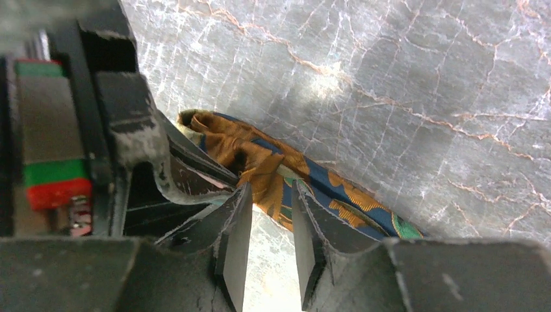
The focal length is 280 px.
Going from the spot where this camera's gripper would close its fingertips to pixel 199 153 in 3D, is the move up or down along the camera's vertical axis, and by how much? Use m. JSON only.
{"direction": "up", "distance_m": 0.018}

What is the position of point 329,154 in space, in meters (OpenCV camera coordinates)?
(0.033, -0.002, 0.167)

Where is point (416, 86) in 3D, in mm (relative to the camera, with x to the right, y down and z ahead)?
(75, -37, 147)

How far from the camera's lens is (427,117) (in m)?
0.145

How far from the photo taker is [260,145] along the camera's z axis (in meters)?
0.171

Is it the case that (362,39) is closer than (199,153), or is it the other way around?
(199,153)

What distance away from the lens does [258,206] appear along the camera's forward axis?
0.176m

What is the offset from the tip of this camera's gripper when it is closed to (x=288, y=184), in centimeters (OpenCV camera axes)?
(1.0, 0.0, 1.9)

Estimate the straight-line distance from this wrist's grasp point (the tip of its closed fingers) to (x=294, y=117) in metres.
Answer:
0.050

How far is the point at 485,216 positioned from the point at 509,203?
1.2 centimetres

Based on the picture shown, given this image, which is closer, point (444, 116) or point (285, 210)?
point (444, 116)

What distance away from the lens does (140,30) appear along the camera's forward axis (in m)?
0.223

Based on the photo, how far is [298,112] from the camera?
173 mm

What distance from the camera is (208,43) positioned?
197 millimetres

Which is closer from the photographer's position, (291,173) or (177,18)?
(291,173)

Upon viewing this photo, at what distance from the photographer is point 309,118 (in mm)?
171

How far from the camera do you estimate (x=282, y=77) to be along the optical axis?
0.578 feet

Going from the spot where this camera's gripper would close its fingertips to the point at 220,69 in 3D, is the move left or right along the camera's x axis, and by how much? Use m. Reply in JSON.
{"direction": "left", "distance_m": 0.035}

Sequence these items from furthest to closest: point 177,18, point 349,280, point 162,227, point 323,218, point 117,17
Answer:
point 177,18 → point 162,227 → point 323,218 → point 117,17 → point 349,280

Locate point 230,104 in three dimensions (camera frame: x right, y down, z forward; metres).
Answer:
(-0.030, -0.036, 0.193)

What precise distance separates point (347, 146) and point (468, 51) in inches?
2.95

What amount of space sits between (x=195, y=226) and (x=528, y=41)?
0.537 ft

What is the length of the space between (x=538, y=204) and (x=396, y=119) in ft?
0.241

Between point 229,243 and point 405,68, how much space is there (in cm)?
13.0

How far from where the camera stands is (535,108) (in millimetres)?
127

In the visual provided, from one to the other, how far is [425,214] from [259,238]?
0.335 feet

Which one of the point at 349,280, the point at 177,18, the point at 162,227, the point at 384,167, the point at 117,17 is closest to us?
the point at 349,280
